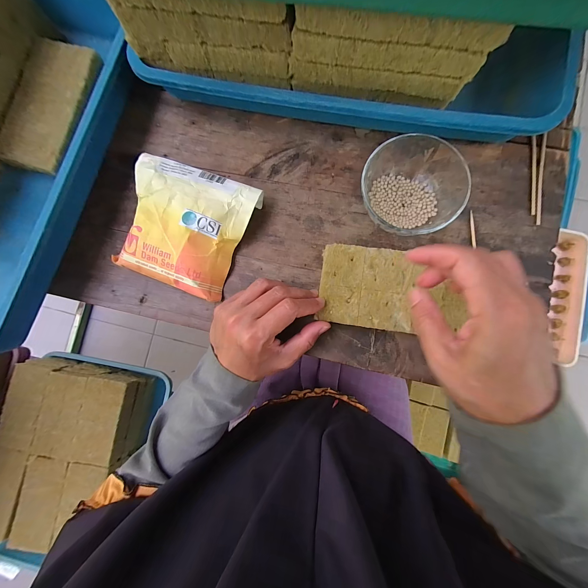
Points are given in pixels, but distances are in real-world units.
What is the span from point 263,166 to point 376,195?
0.420 feet

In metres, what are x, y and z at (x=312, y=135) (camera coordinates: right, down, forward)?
(0.020, -0.177, 0.280)

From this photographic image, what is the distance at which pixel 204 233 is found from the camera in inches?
9.67

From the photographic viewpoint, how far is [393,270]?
0.235m

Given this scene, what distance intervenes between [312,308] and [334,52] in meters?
0.210

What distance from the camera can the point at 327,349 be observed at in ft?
0.829

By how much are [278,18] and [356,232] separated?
183 millimetres

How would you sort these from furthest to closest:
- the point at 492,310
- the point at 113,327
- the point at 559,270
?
the point at 113,327
the point at 559,270
the point at 492,310

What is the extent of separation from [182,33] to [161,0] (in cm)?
2.3

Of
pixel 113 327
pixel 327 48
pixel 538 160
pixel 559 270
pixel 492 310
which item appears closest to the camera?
pixel 492 310

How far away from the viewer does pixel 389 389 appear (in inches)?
15.53

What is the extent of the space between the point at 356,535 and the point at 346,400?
188 millimetres

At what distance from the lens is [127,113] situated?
0.294 meters

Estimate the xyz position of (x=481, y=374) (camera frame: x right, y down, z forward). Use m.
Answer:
(0.107, 0.046, 0.144)

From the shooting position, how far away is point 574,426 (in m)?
0.138

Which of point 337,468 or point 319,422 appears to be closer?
point 337,468

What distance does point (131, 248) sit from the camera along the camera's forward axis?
0.251 m

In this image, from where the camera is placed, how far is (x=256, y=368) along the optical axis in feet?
0.730

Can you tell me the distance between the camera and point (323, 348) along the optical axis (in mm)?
254

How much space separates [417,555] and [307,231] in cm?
27.6

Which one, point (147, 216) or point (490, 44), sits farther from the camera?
point (147, 216)

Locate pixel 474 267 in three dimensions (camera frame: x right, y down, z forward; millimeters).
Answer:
(107, -16, 149)

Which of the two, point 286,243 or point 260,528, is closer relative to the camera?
point 260,528
